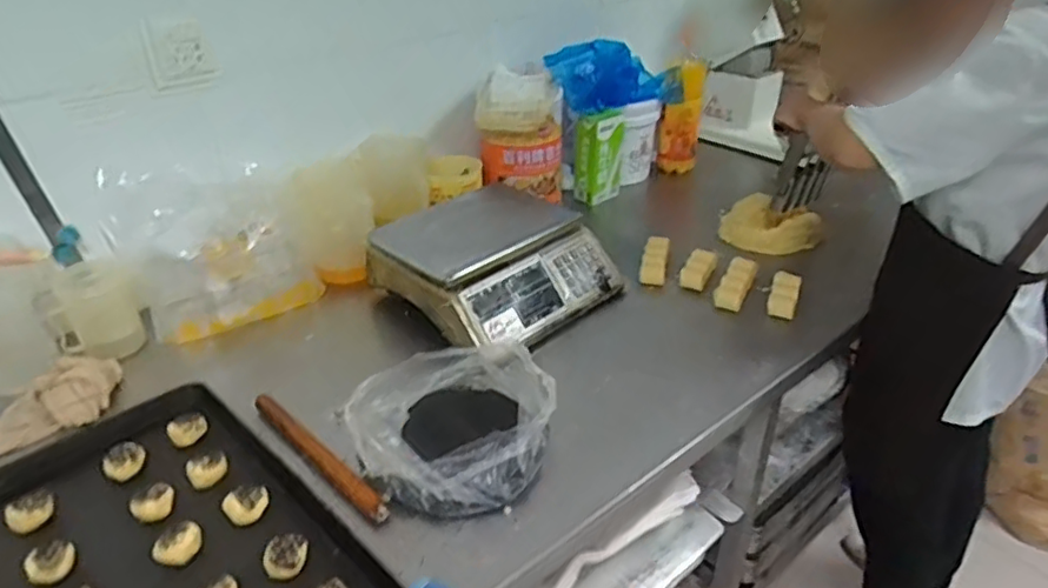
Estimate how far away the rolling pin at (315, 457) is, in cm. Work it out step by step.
Edge pixels: (256, 396), (387, 520)
Actual span ≈ 23.2 cm
Apparent span = √((387 − 256)² + (520 − 396)²) = 180 px
Focal length ≈ 690 px
Depth = focal length × actual span ÷ apparent span = 690 × 23.2 ÷ 180 = 88.9 cm
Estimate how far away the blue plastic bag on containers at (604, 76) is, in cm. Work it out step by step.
Edge pixels: (564, 97), (678, 80)
Actual span ≈ 25.4 cm
Apparent span = √((678 − 564)² + (97 − 80)²) = 115 px
Depth = focal length × actual span ÷ apparent span = 690 × 25.4 ÷ 115 = 152.4 cm
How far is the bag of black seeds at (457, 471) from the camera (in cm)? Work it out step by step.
Edge pixels: (340, 410), (554, 410)
Actual span ≈ 27.8 cm
Apparent span = 554 − 340 = 214 px
Depth = focal length × actual span ÷ apparent span = 690 × 27.8 ÷ 214 = 89.6 cm
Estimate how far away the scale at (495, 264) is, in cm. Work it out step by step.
Edge pixels: (367, 273), (621, 275)
Actual span ≈ 43.9 cm
Apparent span = √((621 − 367)² + (275 − 273)²) = 254 px
Depth = focal length × actual span ÷ apparent span = 690 × 43.9 ÷ 254 = 119.3 cm
